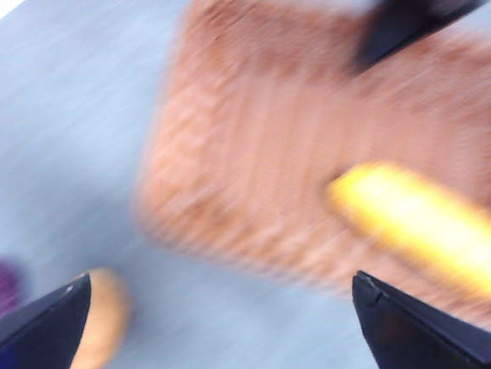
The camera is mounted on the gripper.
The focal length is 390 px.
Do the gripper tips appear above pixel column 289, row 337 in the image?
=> Yes.
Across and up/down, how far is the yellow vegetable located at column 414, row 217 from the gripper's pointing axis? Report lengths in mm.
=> It's 152 millimetres to the right and 45 millimetres down in the gripper's frame.
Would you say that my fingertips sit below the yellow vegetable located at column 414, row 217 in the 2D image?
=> Yes.
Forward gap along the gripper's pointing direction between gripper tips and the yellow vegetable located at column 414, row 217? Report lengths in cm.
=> Approx. 17.4 centimetres.
